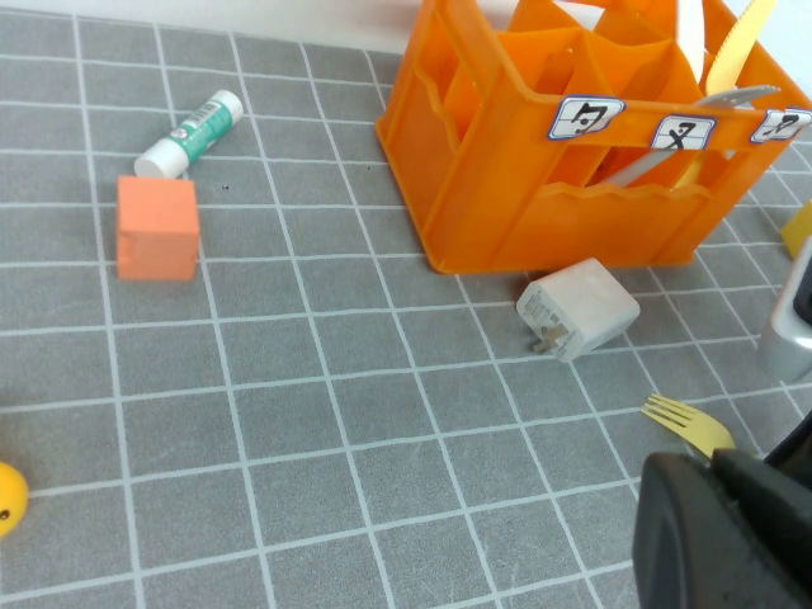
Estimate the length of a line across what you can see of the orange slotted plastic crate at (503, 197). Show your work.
Physical size ≈ 21.1 cm
Edges: (379, 136), (750, 136)
Size in the image = 750 − 379 = 371 px
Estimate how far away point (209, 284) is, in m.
0.38
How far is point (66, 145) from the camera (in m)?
0.41
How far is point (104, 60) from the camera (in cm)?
45.5
